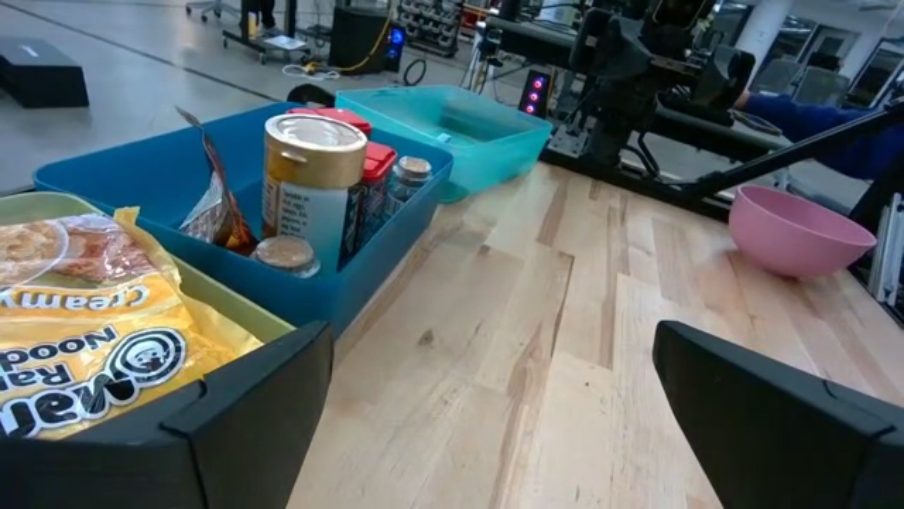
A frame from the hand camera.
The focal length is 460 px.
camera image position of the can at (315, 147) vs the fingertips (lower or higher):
Higher.
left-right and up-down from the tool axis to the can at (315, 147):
Left 8.8 cm; up 2.7 cm.
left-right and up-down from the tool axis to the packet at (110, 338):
Left 12.8 cm; down 2.3 cm.
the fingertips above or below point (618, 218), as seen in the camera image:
Below.
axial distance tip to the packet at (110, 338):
3.9 cm.
